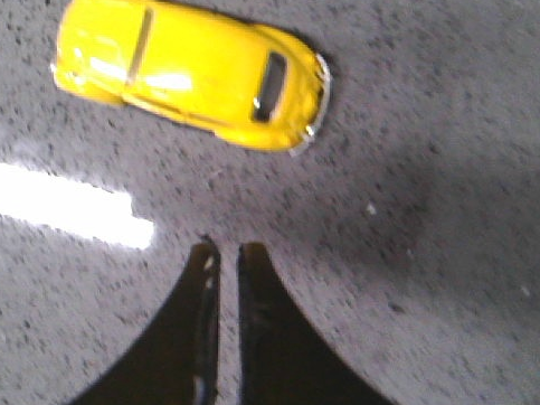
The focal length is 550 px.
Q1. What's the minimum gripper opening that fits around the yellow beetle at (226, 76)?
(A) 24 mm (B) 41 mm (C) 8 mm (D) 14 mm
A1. (B) 41 mm

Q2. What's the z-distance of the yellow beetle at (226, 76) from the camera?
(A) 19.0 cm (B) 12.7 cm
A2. (A) 19.0 cm

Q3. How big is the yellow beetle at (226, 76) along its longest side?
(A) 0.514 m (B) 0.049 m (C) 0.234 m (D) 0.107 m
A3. (D) 0.107 m

